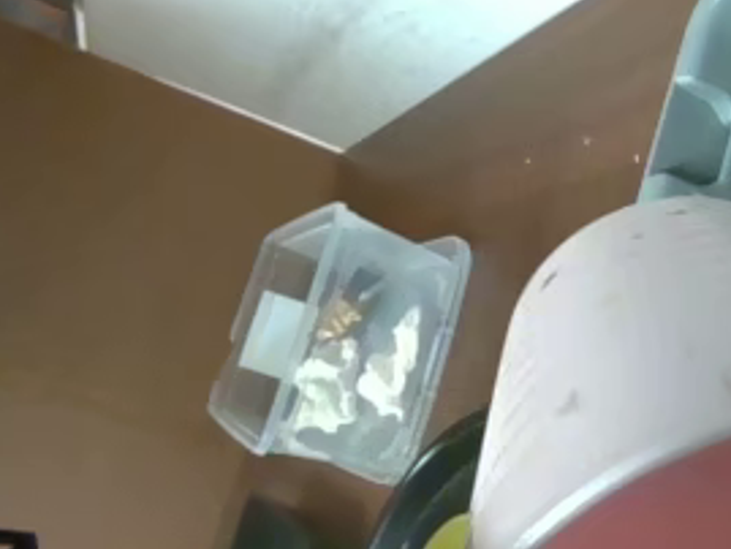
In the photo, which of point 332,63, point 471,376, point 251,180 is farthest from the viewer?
point 251,180

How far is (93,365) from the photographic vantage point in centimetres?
115.2

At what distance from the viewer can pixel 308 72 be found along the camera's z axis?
97.6 cm

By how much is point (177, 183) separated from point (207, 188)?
3.9 centimetres

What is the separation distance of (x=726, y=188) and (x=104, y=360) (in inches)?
39.85

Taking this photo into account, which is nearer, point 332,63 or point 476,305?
point 476,305

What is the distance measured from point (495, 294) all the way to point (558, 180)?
88 mm

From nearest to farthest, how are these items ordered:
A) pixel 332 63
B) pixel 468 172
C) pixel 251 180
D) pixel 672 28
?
pixel 672 28 < pixel 468 172 < pixel 332 63 < pixel 251 180

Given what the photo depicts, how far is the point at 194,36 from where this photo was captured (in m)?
0.981

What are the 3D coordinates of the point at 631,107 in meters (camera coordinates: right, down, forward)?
(0.156, -0.098, 0.505)

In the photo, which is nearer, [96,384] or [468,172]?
[468,172]

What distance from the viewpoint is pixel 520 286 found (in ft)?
1.841

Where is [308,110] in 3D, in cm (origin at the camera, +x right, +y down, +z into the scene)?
(-6.8, -20.4, 110.8)

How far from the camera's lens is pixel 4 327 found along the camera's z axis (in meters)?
1.124

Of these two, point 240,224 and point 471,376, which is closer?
point 471,376

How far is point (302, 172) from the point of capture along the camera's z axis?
4.074 feet

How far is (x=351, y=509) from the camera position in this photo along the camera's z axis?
2.321 ft

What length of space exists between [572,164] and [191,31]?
1.845 feet

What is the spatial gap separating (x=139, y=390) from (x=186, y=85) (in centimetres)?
39.9

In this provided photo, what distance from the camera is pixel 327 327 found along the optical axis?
619mm

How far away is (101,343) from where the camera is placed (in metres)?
1.155

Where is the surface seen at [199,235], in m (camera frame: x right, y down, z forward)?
(-0.216, -0.052, 1.195)

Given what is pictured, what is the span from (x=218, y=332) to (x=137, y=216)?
185 millimetres
